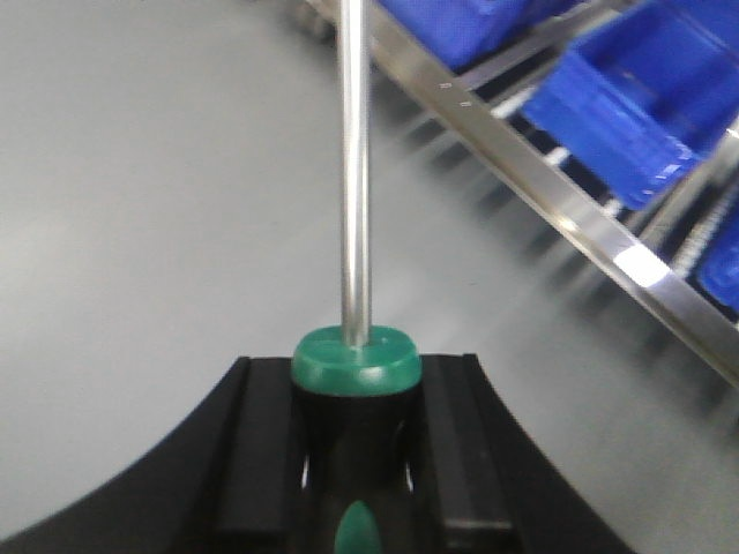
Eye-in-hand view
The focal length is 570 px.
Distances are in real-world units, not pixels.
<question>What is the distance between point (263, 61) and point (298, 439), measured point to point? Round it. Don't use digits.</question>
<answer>Five feet.</answer>
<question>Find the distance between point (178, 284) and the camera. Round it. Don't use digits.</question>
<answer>Four feet.</answer>
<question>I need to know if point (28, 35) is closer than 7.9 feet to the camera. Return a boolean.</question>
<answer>True</answer>
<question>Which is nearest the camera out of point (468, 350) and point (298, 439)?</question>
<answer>Point (298, 439).</answer>
